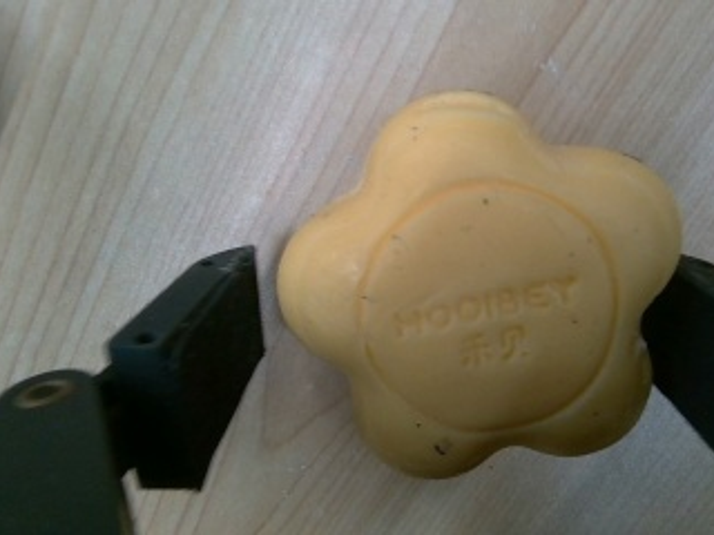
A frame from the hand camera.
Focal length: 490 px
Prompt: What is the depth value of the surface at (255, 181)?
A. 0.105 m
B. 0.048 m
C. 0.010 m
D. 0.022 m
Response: A

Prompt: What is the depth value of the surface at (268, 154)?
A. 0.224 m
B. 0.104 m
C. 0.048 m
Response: B

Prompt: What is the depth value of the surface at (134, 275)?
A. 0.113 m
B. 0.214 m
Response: A

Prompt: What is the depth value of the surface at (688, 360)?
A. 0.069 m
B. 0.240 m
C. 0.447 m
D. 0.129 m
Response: A

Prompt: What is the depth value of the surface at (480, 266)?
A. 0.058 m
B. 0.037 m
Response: A

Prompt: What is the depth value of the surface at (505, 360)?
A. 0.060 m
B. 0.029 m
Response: A

